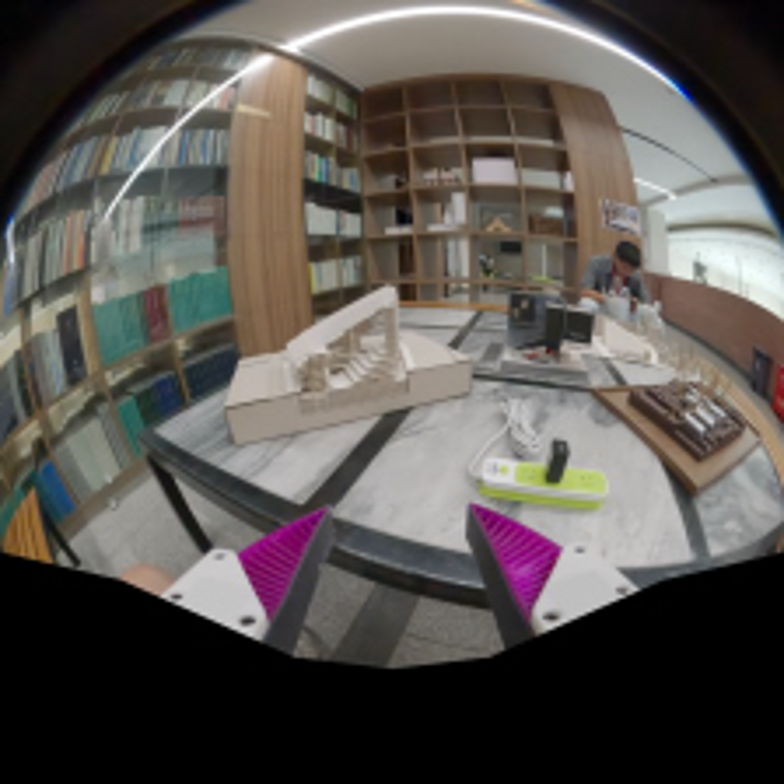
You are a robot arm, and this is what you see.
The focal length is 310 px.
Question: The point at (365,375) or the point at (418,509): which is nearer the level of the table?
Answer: the point at (418,509)

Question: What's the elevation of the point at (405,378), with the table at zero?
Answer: 2.8 inches

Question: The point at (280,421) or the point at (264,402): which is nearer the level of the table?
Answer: the point at (280,421)

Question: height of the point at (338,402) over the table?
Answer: 1.8 inches

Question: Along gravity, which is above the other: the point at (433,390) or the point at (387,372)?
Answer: the point at (387,372)

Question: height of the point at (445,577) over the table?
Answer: 0.0 inches

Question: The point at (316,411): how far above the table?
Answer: 1.5 inches

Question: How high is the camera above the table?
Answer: 12.1 inches

